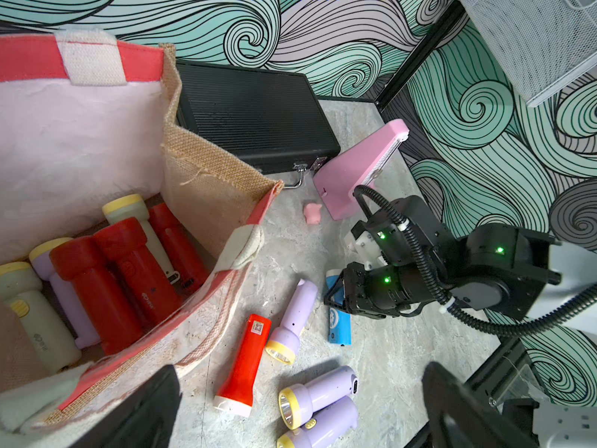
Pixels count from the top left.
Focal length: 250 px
- From the camera's view, which side of the blue flashlight at (340, 325) should I push, left or right, to slide it toward the red flashlight at (77, 258)?
- right
- If a function returns true when its first argument is nearer the camera, does `check(the red flashlight at (77, 258), the blue flashlight at (340, 325))` return true?
- yes
- Poking the red flashlight at (77, 258) so it moves away from the image's vertical centre line: left or right side?
- right
